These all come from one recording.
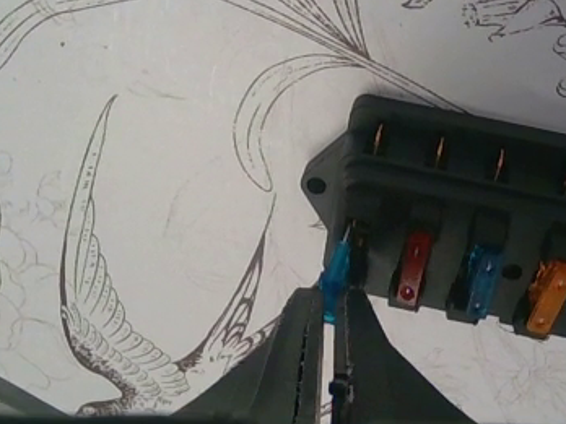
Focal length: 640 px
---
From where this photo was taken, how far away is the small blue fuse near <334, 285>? 5.5 in.
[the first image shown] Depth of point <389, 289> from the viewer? 6.2 in.
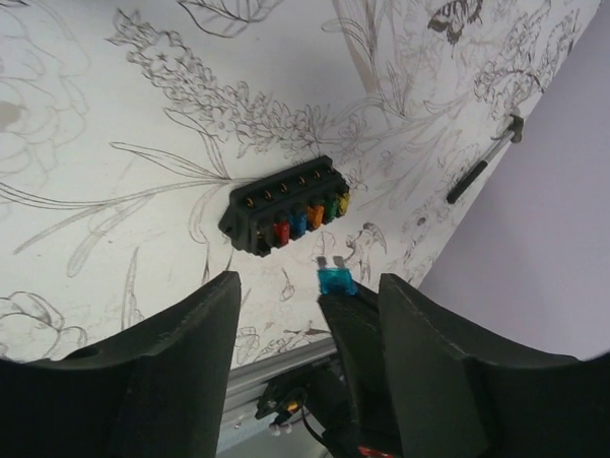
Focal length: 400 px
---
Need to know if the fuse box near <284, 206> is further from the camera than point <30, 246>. Yes.
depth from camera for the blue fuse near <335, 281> 7.5 in.
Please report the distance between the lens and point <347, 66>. 11.3 in.
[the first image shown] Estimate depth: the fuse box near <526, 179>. 5.9 in.
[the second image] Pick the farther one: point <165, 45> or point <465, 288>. Point <465, 288>.
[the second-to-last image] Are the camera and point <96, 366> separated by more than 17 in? No.
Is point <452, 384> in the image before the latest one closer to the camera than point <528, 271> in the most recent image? Yes.
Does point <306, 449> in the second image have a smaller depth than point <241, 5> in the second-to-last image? No.
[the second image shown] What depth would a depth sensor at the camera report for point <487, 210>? 26.9 in.
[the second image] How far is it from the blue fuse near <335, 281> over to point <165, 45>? 5.6 in.
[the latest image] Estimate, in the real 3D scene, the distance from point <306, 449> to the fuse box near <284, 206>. 25.7 in.
